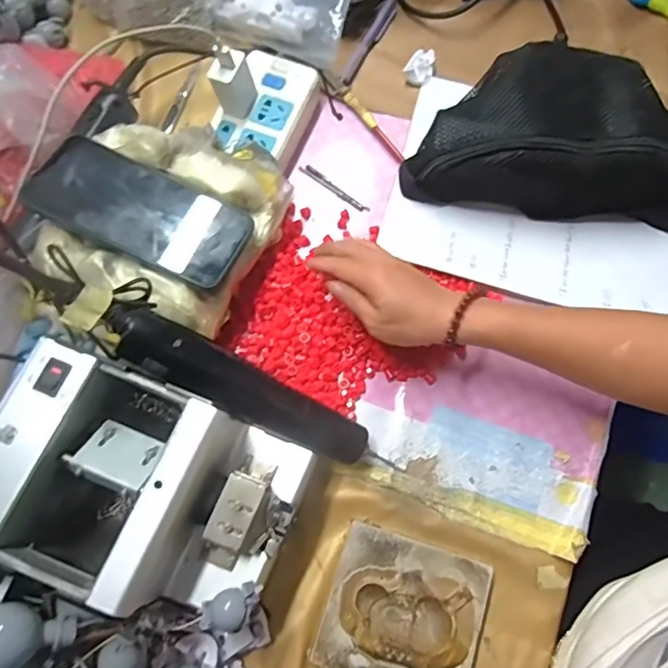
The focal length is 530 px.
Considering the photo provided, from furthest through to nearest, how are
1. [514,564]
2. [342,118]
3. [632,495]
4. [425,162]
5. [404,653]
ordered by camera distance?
[632,495]
[342,118]
[425,162]
[514,564]
[404,653]

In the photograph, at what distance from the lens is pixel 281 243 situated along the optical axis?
497 millimetres

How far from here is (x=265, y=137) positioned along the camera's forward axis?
517mm

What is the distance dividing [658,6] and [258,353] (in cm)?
62.5

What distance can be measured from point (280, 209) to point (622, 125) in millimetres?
316

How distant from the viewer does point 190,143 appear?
460 millimetres

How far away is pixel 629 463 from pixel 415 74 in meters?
1.086

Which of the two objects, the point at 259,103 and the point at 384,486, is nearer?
the point at 384,486

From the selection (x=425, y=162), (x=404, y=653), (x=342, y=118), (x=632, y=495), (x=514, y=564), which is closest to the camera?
(x=404, y=653)

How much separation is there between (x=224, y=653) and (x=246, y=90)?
1.600 feet

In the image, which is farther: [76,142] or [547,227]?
[547,227]

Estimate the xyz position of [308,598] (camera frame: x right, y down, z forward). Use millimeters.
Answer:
(-19, 214, 431)

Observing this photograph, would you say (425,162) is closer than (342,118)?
Yes

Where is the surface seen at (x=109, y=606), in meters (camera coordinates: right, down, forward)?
(-0.121, 0.149, 0.301)

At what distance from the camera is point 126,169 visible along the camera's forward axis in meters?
0.456

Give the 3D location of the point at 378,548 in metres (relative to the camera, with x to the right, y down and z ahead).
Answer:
(0.036, 0.169, 0.416)

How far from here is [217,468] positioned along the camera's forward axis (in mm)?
371

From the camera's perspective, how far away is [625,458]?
4.023 feet

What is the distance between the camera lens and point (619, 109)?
458mm

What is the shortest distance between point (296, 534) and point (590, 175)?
410mm

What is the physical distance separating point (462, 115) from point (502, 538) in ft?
1.248

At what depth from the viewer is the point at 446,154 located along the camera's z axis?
0.474 m

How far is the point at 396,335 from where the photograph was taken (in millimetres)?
406
